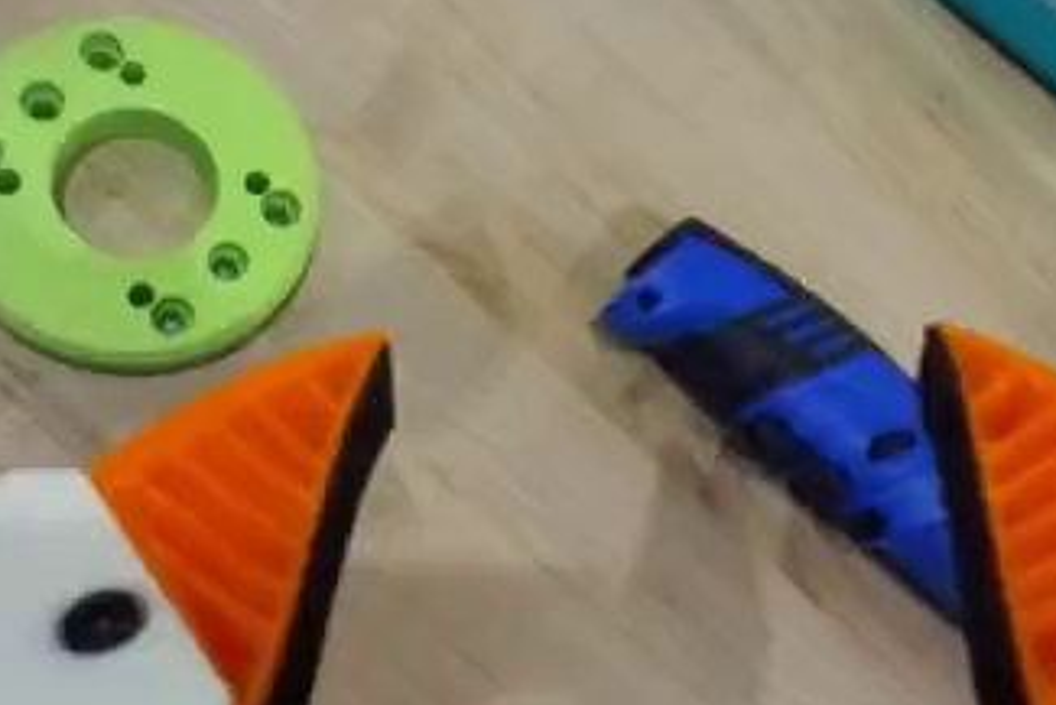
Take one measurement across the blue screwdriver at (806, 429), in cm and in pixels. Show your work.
Physical span ≈ 5.0 cm
Edges: (767, 475), (877, 347)
Span in the image = √((877 − 767)² + (475 − 347)²) = 169 px
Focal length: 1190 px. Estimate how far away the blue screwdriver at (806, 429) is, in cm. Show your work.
Depth = focal length × physical span ÷ span in the image = 1190 × 5.0 ÷ 169 = 35.2 cm
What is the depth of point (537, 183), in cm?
35.5
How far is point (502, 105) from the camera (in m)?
0.36
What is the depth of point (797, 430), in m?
0.34
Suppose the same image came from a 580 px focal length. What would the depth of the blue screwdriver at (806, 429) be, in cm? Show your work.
Depth = focal length × physical span ÷ span in the image = 580 × 5.0 ÷ 169 = 17.2 cm
